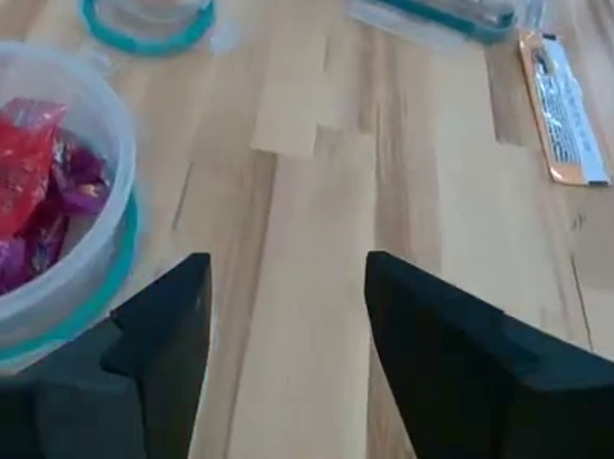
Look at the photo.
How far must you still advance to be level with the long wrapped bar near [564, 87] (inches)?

12.3

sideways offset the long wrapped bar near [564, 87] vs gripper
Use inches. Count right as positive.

9.8

